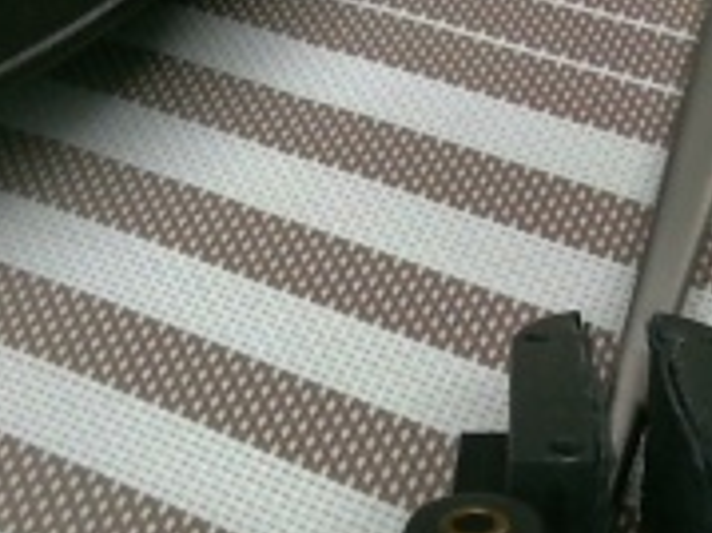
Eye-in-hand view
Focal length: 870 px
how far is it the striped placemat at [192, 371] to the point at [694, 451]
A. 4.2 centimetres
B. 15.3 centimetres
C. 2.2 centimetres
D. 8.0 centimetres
D
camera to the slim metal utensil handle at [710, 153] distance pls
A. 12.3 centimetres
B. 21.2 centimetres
A
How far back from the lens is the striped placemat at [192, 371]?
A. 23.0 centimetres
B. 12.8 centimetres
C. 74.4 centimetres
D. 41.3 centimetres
B
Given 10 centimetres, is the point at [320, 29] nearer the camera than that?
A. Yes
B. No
B
